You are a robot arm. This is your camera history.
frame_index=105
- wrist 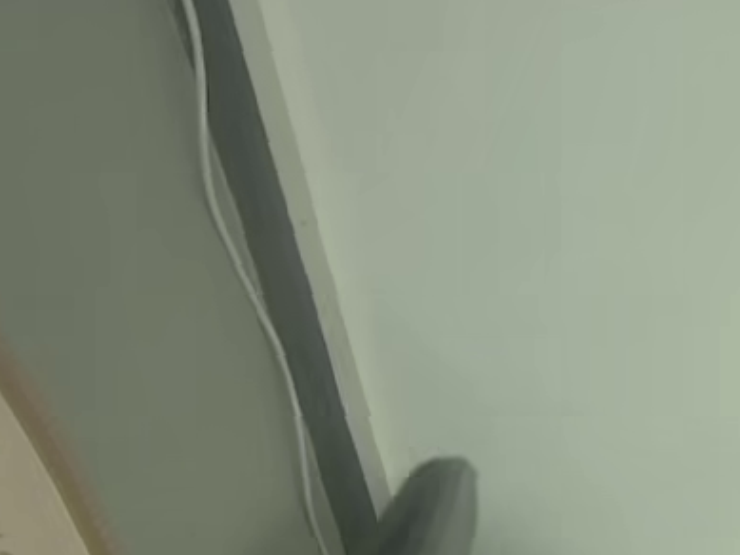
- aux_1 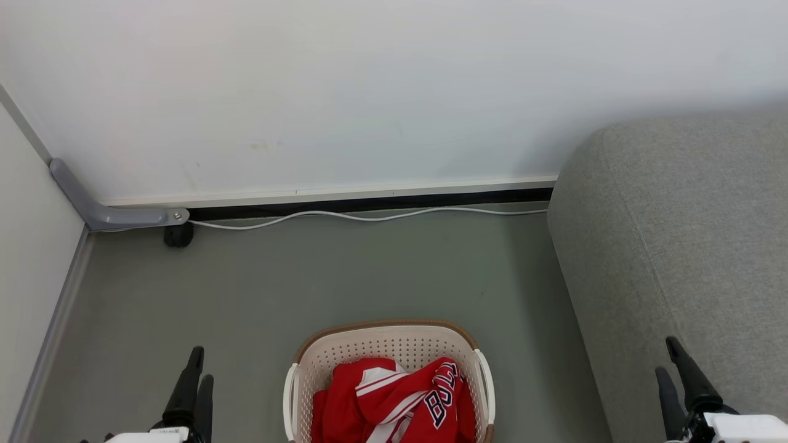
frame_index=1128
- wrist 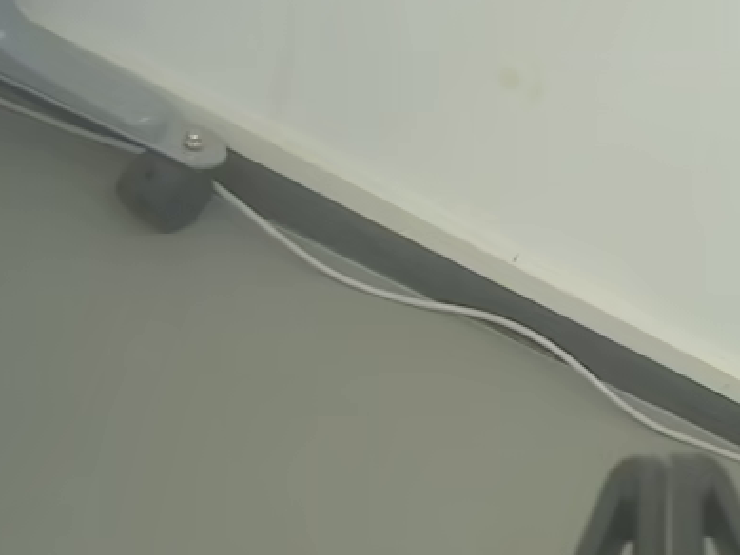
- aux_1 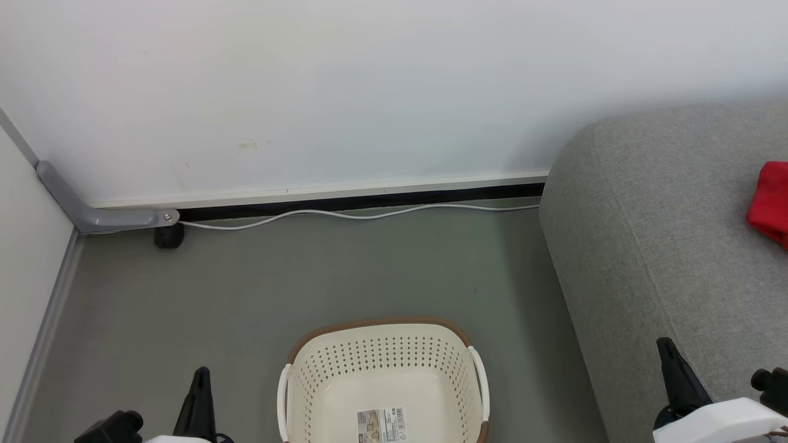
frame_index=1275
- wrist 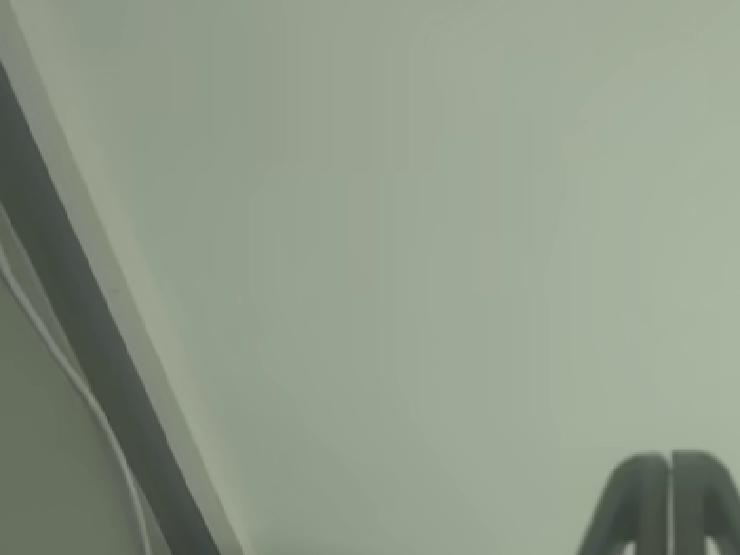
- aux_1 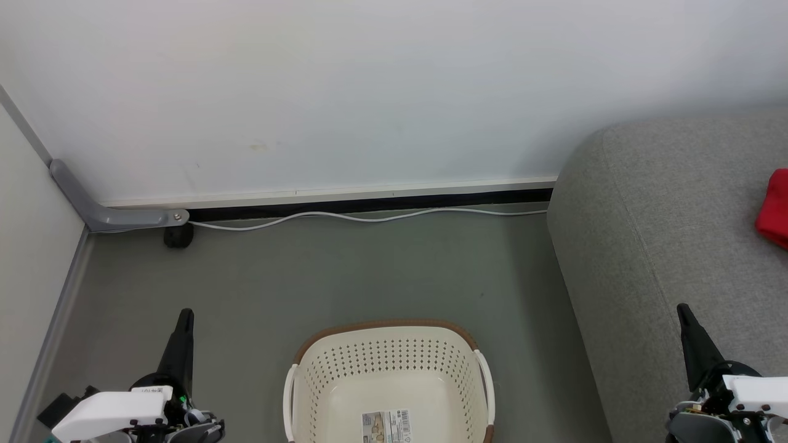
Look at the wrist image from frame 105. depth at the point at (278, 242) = 826 millimeters
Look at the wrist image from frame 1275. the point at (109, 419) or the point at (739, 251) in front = the point at (739, 251)
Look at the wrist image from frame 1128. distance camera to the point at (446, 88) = 726 millimeters
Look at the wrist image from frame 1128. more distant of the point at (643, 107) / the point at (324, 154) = the point at (324, 154)
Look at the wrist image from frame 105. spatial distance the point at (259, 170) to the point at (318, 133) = 58 millimeters
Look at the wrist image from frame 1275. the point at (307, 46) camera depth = 668 millimeters
